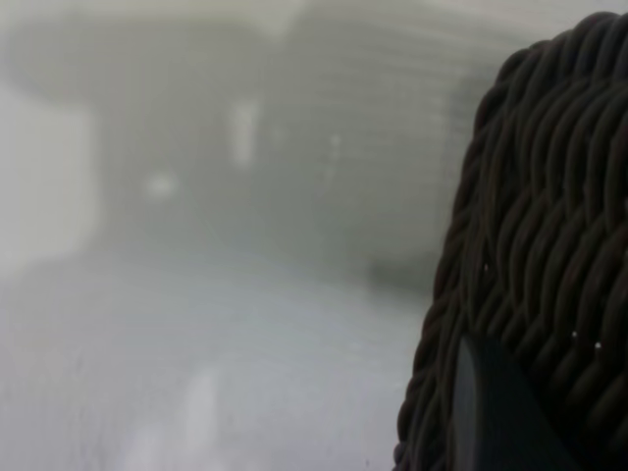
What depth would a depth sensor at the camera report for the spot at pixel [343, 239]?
It's 255 millimeters away.
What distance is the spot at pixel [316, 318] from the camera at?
259 millimeters or so.
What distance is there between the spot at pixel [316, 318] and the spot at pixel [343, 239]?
I'd say 36 millimeters.
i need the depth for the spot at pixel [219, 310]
245 millimeters, roughly.
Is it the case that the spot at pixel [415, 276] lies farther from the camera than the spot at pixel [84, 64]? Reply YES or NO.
YES
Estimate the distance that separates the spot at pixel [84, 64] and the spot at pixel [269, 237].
Just about 93 millimeters.
